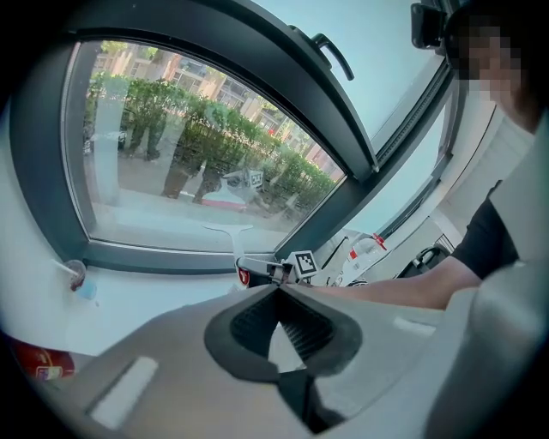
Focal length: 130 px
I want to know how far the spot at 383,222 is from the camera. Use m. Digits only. 1.376
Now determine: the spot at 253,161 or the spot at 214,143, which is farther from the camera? spot at 253,161
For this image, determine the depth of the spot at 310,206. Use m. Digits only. 0.604
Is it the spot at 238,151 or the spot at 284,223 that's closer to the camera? spot at 238,151
